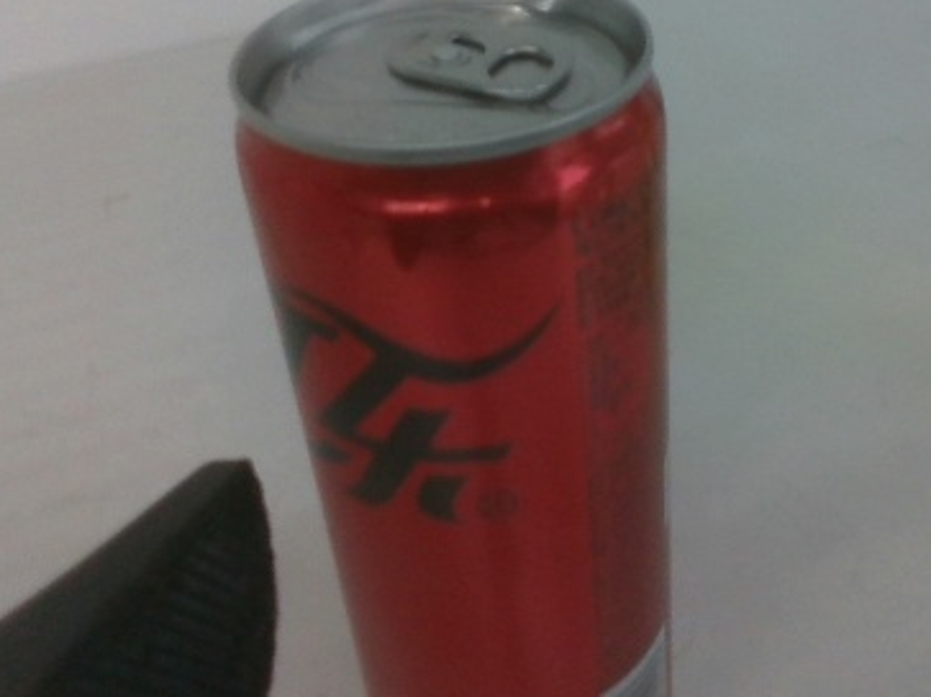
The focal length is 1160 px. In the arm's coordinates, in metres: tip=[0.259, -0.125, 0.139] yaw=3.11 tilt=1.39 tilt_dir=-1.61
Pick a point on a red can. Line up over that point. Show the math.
Red can: at (457, 329)
Spot straight below the gripper: below the picture
Offset right in the picture: about -0.020 m
Offset up in the picture: about 0.025 m
Picture right, in the arm's axes = (cos(yaw), sin(yaw)) = (cos(3.11), sin(3.11)) = (-1.000, 0.032)
Picture up, in the arm's axes = (-sin(yaw), cos(yaw)) = (-0.032, -1.000)
Move = offset right * picture right + offset up * picture up = -0.020 * (-1.000, 0.032) + 0.025 * (-0.032, -1.000) = (0.019, -0.026) m
New position = tip + move = (0.259, -0.125) + (0.019, -0.026) = (0.278, -0.151) m
Distance to move = sqrt(0.019^2 + (-0.026)^2) = 0.032 m
Lined up before the move (within 0.02 m)? 0.032 >= 0.02, so no
